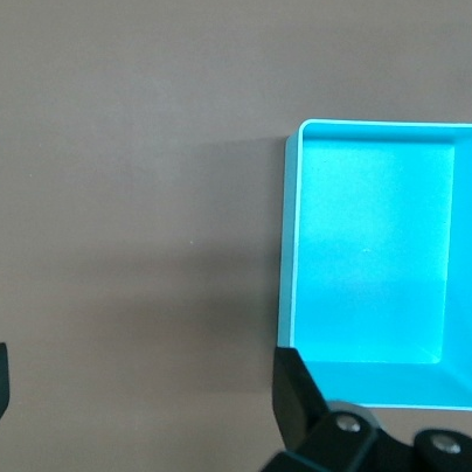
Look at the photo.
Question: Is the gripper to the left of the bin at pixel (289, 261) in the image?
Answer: yes

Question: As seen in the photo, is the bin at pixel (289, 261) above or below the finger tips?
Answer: above

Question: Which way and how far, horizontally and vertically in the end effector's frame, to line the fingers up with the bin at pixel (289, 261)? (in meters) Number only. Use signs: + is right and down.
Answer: 0.149, 0.062

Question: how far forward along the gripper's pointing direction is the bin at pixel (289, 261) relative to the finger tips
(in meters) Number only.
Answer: 0.362

